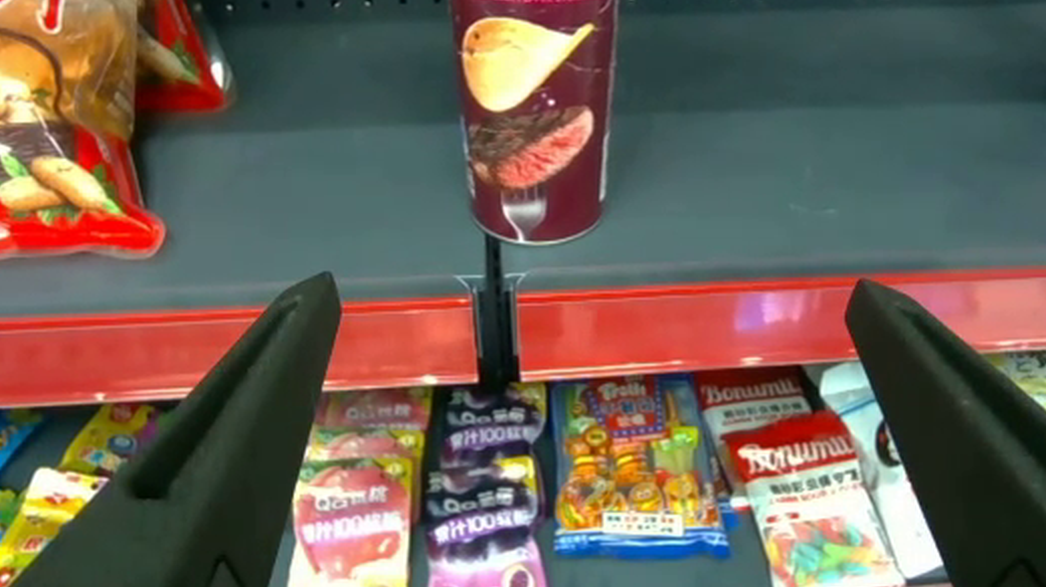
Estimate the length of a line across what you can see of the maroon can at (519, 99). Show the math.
Real size ~ 5.7 cm
Edge pixels: (461, 99), (608, 99)
Size in the image = 608 - 461 = 147 px
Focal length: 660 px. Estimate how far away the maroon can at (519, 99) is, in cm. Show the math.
Depth = focal length * real size / size in the image = 660 * 5.7 / 147 = 25.6 cm
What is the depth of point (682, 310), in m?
0.279
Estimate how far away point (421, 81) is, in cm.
40.2
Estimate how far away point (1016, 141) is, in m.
0.368
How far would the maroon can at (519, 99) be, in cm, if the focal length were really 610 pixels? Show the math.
Depth = focal length * real size / size in the image = 610 * 5.7 / 147 = 23.7 cm
